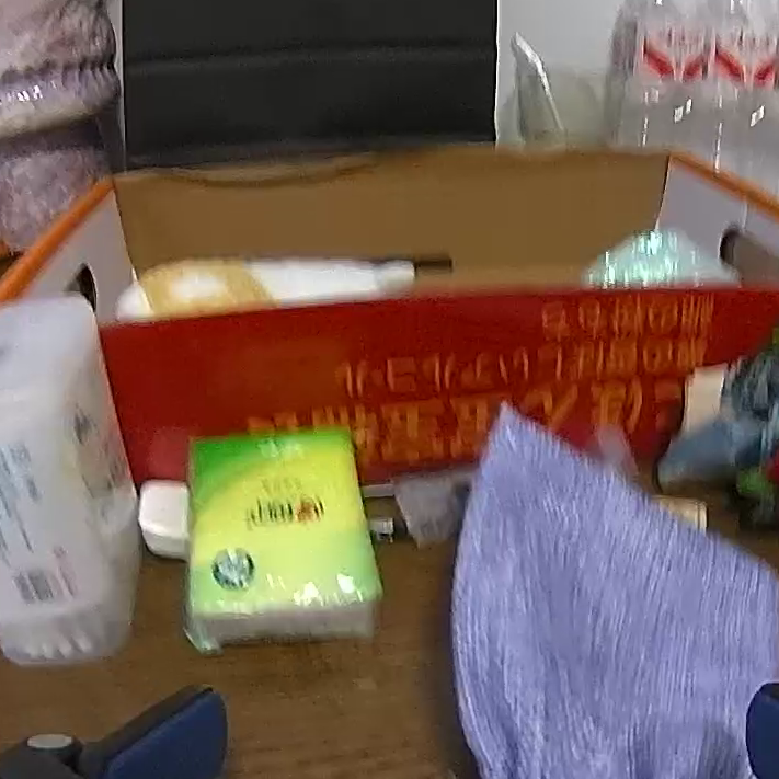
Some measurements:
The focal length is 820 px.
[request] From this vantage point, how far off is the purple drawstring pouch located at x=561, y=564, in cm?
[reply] 19.8 centimetres
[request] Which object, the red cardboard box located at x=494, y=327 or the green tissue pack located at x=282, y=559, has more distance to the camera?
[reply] the red cardboard box
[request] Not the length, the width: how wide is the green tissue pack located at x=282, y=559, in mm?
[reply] 48 millimetres
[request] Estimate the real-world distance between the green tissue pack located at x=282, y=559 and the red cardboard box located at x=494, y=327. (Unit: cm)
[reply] 9.6 centimetres
